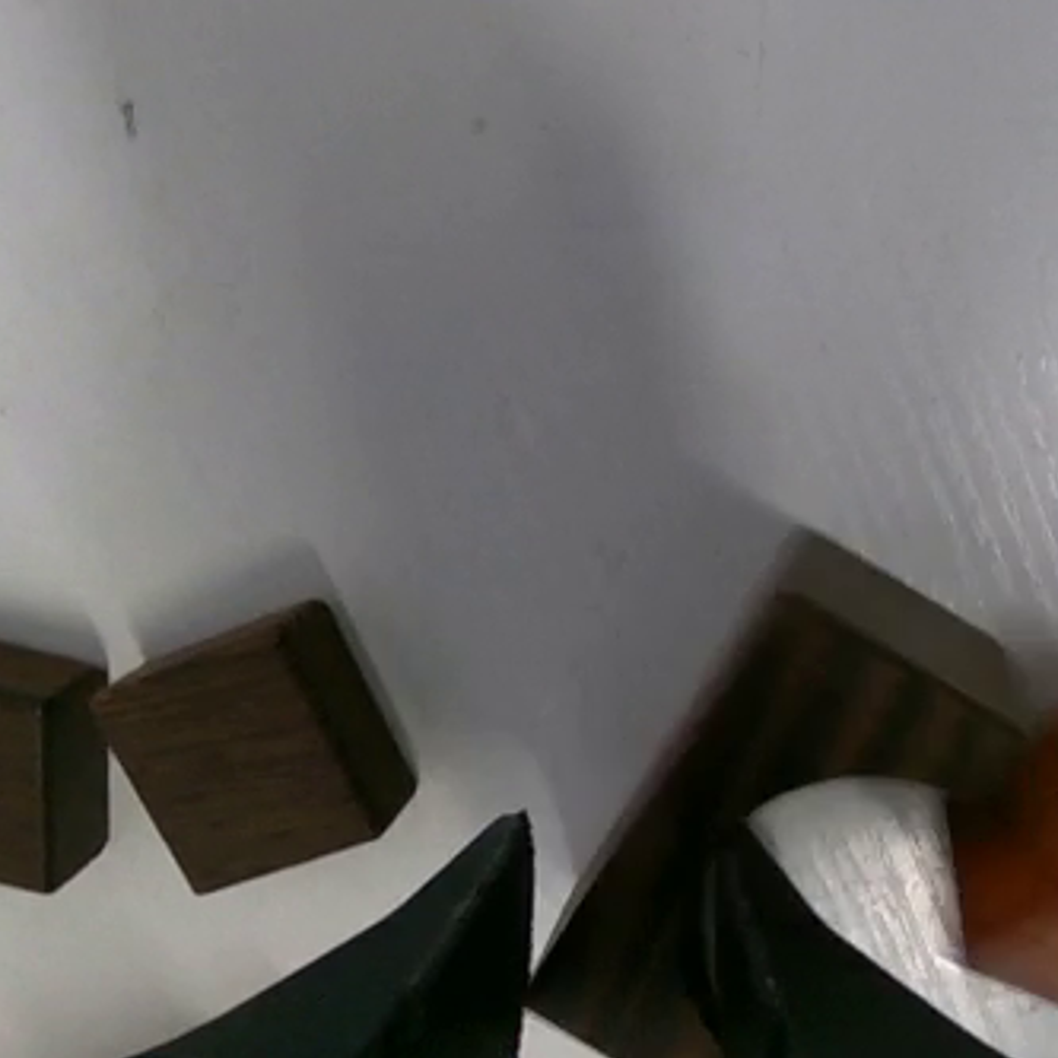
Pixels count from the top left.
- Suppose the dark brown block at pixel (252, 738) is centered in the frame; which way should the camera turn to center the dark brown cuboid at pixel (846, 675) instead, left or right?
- Right.
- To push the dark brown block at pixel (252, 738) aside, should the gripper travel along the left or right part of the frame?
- Left.
